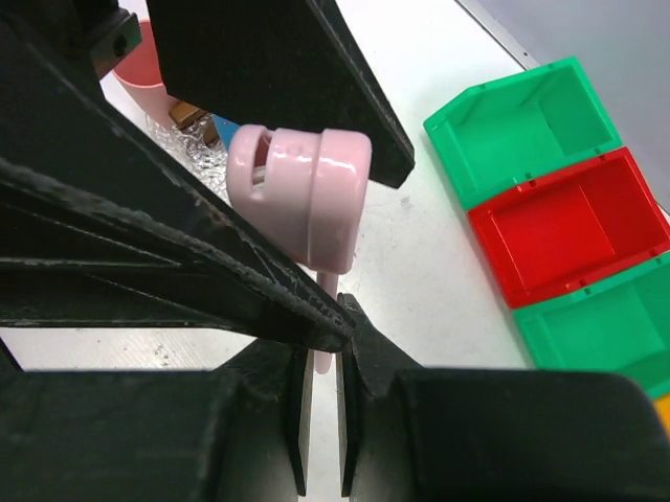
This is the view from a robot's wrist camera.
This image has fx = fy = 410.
1. How far is the spot at x=99, y=300 from where the picture was taken in m? Answer in JSON.
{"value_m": 0.079}
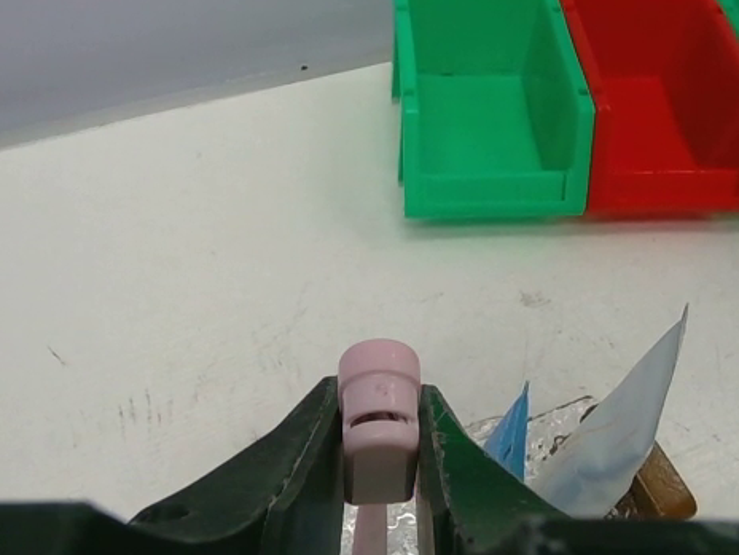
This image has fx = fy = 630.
2. How far is the spot at x=54, y=334 from where the picture was taken in m? Answer in JSON.
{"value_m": 0.388}
